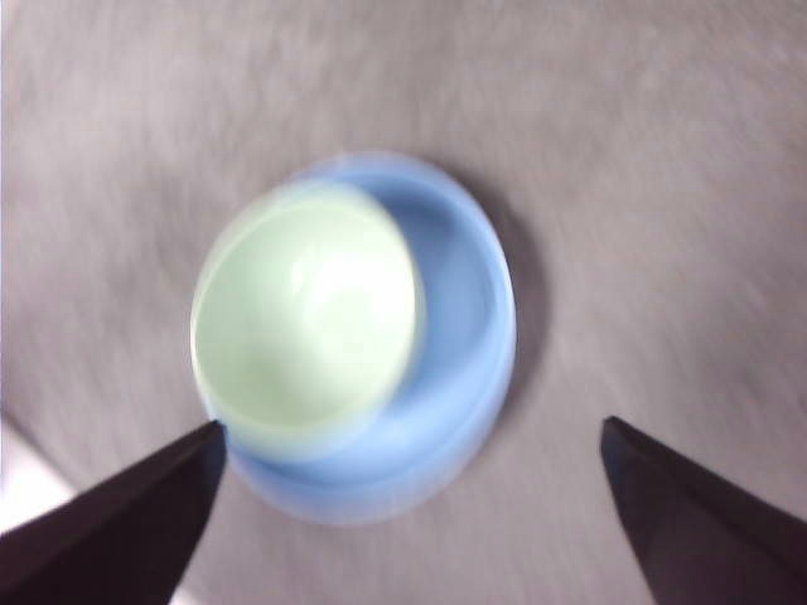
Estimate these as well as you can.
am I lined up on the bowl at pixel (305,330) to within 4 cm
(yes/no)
no
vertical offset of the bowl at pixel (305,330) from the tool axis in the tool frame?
down by 6.7 cm
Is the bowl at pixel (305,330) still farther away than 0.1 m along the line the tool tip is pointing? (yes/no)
yes
